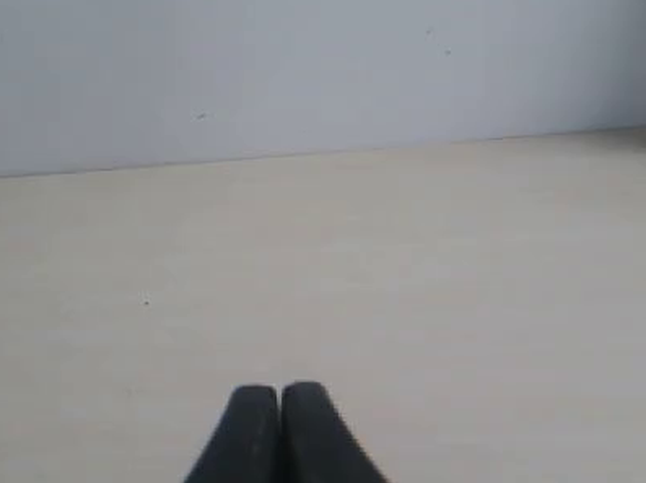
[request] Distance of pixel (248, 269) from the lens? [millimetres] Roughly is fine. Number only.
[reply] 525
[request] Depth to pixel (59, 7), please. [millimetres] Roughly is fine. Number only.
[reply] 599
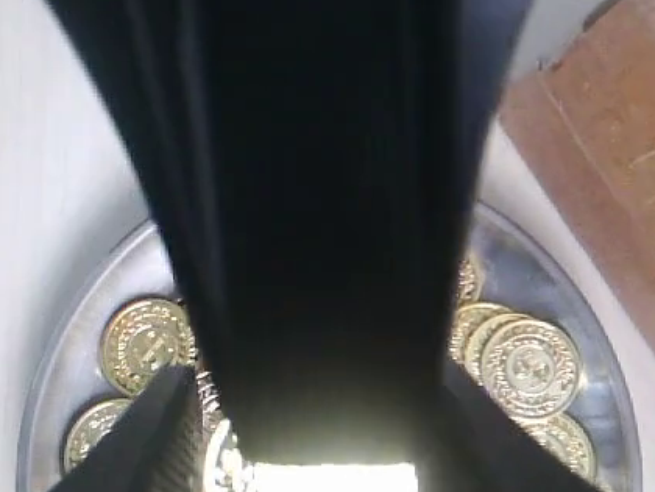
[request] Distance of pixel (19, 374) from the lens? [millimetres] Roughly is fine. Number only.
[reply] 263
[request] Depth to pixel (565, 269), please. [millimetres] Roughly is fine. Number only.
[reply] 285
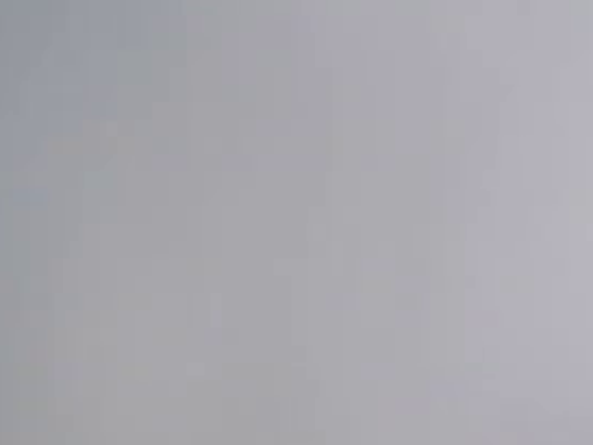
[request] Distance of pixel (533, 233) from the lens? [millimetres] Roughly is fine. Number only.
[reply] 533
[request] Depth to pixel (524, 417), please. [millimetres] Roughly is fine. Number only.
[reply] 543
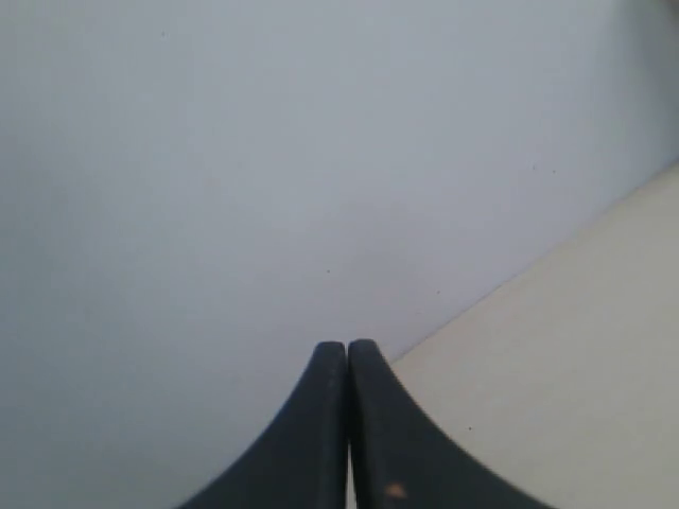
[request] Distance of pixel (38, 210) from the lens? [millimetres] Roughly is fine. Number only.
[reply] 652
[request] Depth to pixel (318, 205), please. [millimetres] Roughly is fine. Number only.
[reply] 649
